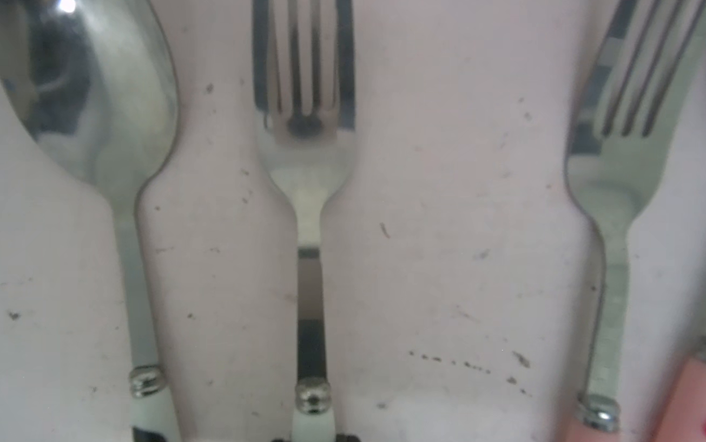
- From this vantage point, how far off is the point at (241, 273) (centimeters)? No need to be exact.
- ~9 cm
- Say the depth of the point at (430, 298). (in centimeters) No need to be exact.
- ~10 cm
- How far does the point at (595, 392) lie from the point of view of this shot (centimeters)? No need to be exact.
- ~10 cm
- The point at (415, 289) — depth (centimeters)? No need to be exact.
- ~10 cm
- If you stretched a string from the point at (241, 273) straight to the point at (298, 319), how long would it be (centimeters)? No need to be exact.
- ~2 cm
- Based on this photo, what's the distance between the point at (430, 298) and the point at (39, 133) (centimeters)? No need to be exact.
- ~10 cm
- Along the viewing direction, how far away is the point at (39, 133) (centimeters)? No need to be exact.
- ~8 cm
- Let me know the depth of the point at (298, 319). (in centimeters) No need to be exact.
- ~9 cm
